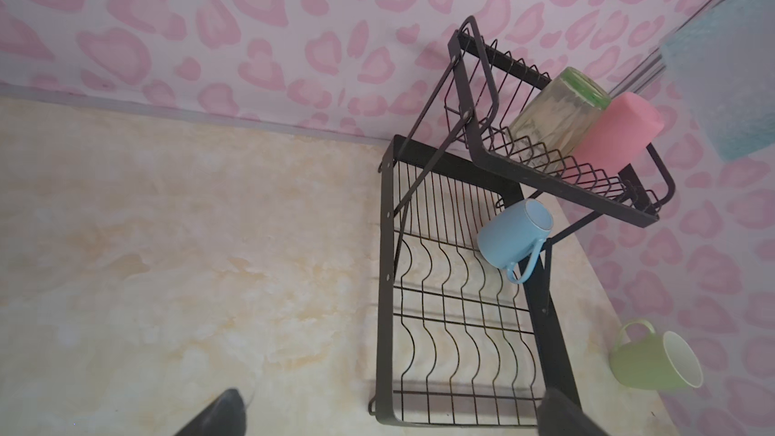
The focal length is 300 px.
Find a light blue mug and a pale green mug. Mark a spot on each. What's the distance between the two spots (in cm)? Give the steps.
Light blue mug: pixel (513, 235), depth ≈ 48.4 cm
Pale green mug: pixel (652, 360), depth ≈ 50.4 cm
Offset across the image ≈ 30.8 cm
Depth offset = 50.4 − 48.4 = 2.0 cm
Total distance = √(offset across the image² + depth offset²) = √(30.8² + 2.0²) = 30.9 cm
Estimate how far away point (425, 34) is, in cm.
48.0
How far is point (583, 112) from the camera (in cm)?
33.6
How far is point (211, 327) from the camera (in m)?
0.34
